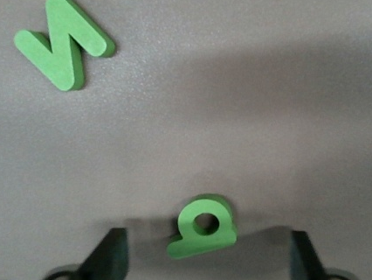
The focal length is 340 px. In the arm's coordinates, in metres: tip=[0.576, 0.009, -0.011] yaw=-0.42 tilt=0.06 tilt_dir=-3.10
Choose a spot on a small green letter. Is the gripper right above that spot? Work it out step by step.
Small green letter: at (201, 226)
Spot straight below the gripper: (208, 251)
Gap right in the picture ≈ -0.002 m
Gap up in the picture ≈ 0.016 m
Picture right, in the arm's axes = (cos(yaw), sin(yaw)) = (cos(-0.42), sin(-0.42)) = (0.913, -0.408)
Picture up, in the arm's axes = (-sin(yaw), cos(yaw)) = (0.408, 0.913)
Move = gap right × picture right + gap up × picture up = -0.002 × (0.913, -0.408) + 0.016 × (0.408, 0.913) = (0.005, 0.015) m
Target = tip + move = (0.576, 0.009) + (0.005, 0.015) = (0.581, 0.024) m
Distance to move = √(0.005² + 0.015²) = 0.016 m
Lined up (within 0.02 m)? 0.016 < 0.02, so yes
